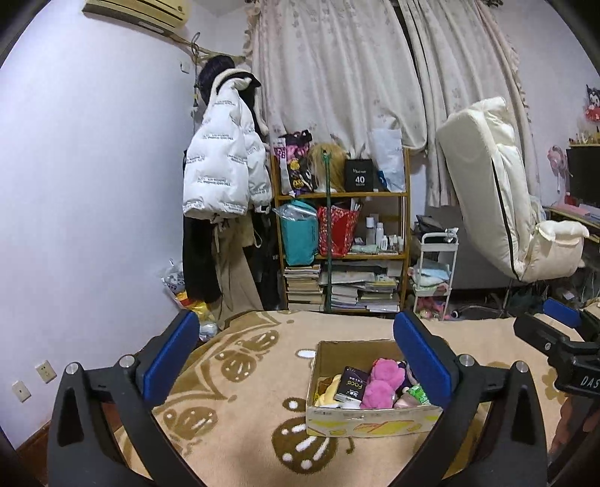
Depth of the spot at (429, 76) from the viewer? Close to 92.5 centimeters.
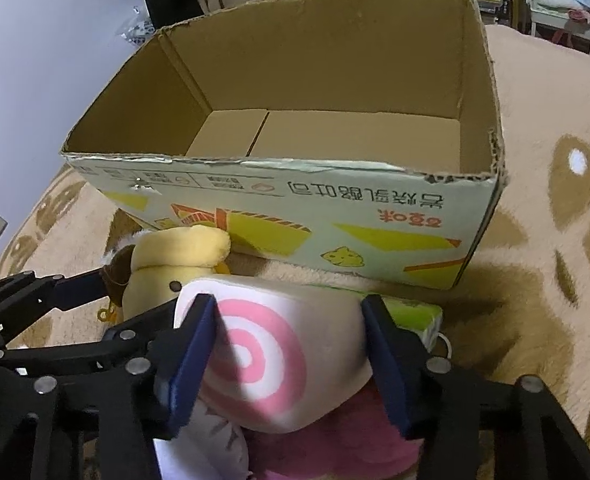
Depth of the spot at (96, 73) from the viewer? Close to 94.9 centimeters.
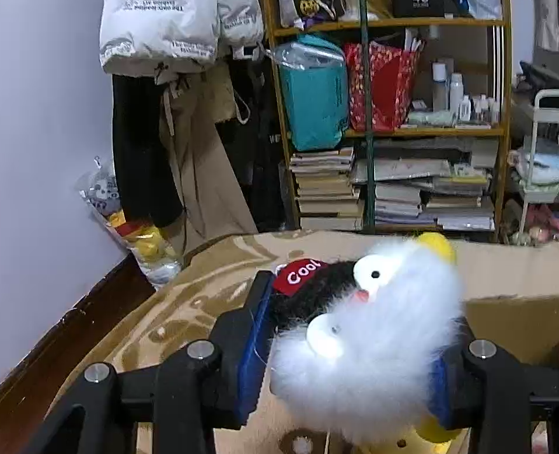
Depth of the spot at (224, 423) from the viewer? Close to 6.9 centimeters.
